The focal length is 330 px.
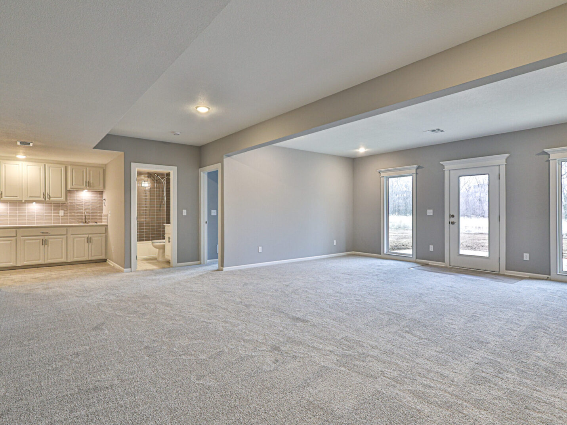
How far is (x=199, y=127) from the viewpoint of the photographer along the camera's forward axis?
5.44 metres

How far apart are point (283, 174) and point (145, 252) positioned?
13.7ft

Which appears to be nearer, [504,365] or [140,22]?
[140,22]

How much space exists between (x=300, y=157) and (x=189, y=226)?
2867 millimetres

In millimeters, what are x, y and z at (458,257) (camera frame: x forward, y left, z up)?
(6542, -3453, -882)

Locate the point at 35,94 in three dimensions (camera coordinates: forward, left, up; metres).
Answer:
(3.21, 2.37, 1.14)

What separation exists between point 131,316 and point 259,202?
371 cm

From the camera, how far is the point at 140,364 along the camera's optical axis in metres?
2.40

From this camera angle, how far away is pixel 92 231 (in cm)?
726

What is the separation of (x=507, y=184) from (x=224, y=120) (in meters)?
5.01

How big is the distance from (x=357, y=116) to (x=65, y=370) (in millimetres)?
3389

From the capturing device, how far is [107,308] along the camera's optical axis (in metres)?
3.80

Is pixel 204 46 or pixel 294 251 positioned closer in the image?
pixel 204 46

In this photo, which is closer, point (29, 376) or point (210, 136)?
point (29, 376)

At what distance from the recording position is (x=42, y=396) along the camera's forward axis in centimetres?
201

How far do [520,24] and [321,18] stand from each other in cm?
141

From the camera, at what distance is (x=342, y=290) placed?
4.63 metres

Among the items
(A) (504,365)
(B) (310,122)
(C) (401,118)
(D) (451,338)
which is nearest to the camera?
(A) (504,365)

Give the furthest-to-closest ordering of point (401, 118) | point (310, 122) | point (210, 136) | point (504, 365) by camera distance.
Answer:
point (210, 136), point (401, 118), point (310, 122), point (504, 365)

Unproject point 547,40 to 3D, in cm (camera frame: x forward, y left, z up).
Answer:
(223, -178, 116)

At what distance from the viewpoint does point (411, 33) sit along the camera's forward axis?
255 cm

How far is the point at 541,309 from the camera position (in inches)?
146

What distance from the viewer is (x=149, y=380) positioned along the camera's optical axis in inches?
85.8
